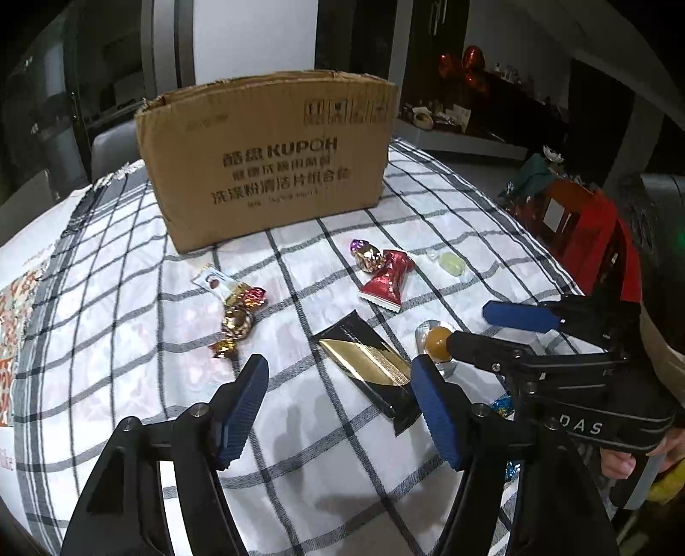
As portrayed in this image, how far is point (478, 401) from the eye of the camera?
0.160 meters

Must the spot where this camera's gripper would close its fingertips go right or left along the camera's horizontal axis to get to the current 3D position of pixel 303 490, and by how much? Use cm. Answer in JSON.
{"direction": "left", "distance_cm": 2.1}

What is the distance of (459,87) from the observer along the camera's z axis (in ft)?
6.011

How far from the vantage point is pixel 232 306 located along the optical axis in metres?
0.197

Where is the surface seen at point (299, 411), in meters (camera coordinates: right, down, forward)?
(-0.025, 0.076, 0.153)

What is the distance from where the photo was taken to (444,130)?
194.2 centimetres

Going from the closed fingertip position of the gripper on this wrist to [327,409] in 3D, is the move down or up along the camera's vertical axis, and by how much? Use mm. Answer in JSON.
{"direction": "down", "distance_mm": 41}

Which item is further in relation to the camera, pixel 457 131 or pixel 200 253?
pixel 457 131

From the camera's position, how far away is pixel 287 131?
188 millimetres

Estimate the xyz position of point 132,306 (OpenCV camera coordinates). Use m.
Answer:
(-0.195, 0.015, 0.191)

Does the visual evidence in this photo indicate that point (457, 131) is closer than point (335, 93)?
No

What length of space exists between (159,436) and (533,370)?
149mm

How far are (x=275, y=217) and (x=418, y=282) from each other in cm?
15.3

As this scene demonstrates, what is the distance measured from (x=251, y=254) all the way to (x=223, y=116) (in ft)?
0.430

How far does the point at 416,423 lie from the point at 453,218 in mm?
255

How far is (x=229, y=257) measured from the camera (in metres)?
0.235

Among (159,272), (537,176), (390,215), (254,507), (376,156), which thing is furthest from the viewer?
(537,176)

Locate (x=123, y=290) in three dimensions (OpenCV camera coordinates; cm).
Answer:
(-21.9, -0.1, 20.1)

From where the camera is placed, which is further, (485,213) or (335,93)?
(485,213)

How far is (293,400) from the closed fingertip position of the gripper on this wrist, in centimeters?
5.4

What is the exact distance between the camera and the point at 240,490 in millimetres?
115

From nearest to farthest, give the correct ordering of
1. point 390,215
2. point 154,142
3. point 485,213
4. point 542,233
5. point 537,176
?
point 154,142, point 390,215, point 485,213, point 537,176, point 542,233

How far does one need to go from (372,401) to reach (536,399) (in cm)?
10.2

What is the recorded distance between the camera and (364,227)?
27.8 cm

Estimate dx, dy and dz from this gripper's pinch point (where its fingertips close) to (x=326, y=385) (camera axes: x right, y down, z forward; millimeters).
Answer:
(-8, 28, 35)

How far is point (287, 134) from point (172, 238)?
145 mm

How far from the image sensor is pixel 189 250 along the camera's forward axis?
0.767ft
